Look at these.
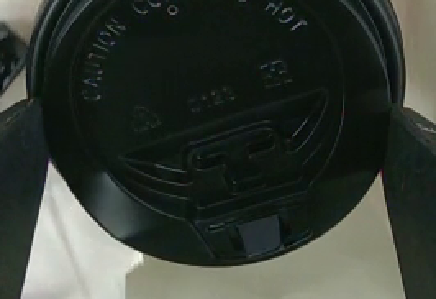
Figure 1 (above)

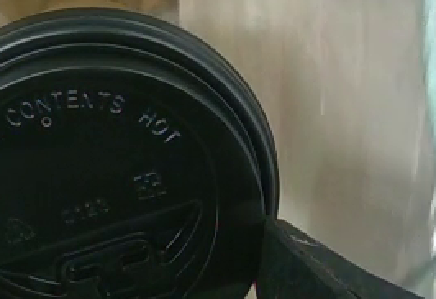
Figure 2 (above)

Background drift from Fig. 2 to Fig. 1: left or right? right
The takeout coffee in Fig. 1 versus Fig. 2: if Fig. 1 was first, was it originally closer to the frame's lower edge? no
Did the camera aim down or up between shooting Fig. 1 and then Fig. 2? up
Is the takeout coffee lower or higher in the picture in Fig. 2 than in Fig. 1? lower
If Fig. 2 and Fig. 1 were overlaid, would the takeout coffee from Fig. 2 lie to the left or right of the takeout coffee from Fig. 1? left
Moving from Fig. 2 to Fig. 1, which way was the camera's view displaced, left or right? left
